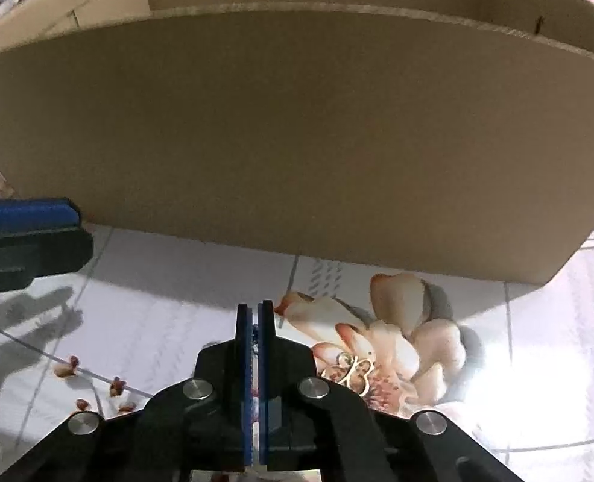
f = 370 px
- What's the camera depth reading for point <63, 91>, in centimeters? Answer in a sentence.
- The range from the camera to point <63, 91> is 10.2 centimetres.
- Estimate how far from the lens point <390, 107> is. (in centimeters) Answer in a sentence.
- In this image, the depth of point <390, 107> is roughly 9.0 centimetres.
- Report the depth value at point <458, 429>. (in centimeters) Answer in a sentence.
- Relative to the camera, point <458, 429> sits at a depth of 6.6 centimetres.
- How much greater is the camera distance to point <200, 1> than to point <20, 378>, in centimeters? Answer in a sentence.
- Point <200, 1> sits deeper in the scene than point <20, 378>, by 13.0 centimetres.
